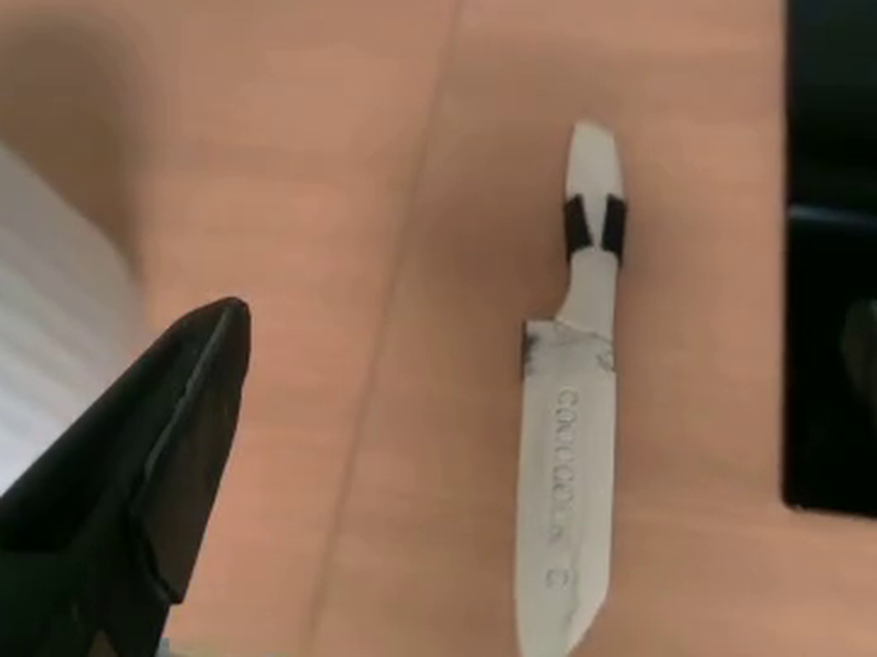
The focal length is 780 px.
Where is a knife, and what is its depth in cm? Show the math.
Pixel: (571, 351)
Endpoints: (522, 403), (614, 407)
Size in the image = sqrt((614 - 522)^2 + (407 - 403)^2) = 92 px
Actual size: about 4.2 cm
Depth = focal length * actual size / size in the image = 780 * 4.2 / 92 = 35.6 cm
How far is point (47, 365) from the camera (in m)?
0.33
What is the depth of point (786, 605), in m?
0.33
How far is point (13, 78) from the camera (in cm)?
49.4
